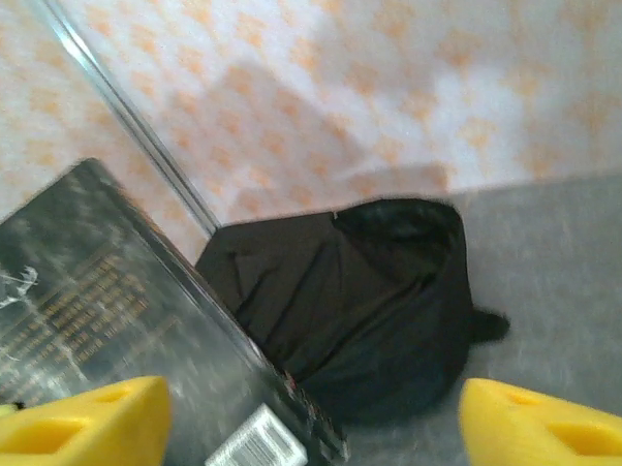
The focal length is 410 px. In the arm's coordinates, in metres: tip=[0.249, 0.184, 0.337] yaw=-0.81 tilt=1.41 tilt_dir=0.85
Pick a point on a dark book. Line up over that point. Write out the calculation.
Dark book: at (94, 304)
Spot straight below the gripper: below the image
Gap right in the image ≈ -0.129 m
Gap up in the image ≈ 0.092 m
Image right, in the arm's axes = (cos(yaw), sin(yaw)) = (cos(-0.81), sin(-0.81)) = (0.689, -0.724)
Image up, in the arm's axes = (-sin(yaw), cos(yaw)) = (0.724, 0.689)
Move = gap right × image right + gap up × image up = -0.129 × (0.689, -0.724) + 0.092 × (0.724, 0.689) = (-0.022, 0.157) m
New position = tip + move = (0.249, 0.184) + (-0.022, 0.157) = (0.227, 0.341) m
Distance to move = √((-0.022)² + 0.157²) = 0.159 m
Lined up before the move (within 0.02 m)? 0.159 ≥ 0.02, so no
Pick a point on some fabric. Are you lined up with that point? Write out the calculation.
Fabric: at (353, 297)
Spot straight below the gripper: below the image
Gap right in the image ≈ -0.069 m
Gap up in the image ≈ 0.288 m
Image right, in the arm's axes = (cos(yaw), sin(yaw)) = (cos(-0.81), sin(-0.81)) = (0.689, -0.724)
Image up, in the arm's axes = (-sin(yaw), cos(yaw)) = (0.724, 0.689)
Move = gap right × image right + gap up × image up = -0.069 × (0.689, -0.724) + 0.288 × (0.724, 0.689) = (0.161, 0.248) m
New position = tip + move = (0.249, 0.184) + (0.161, 0.248) = (0.410, 0.432) m
Distance to move = √(0.161² + 0.248²) = 0.296 m
Lined up (within 0.02 m)? 0.296 ≥ 0.02, so no
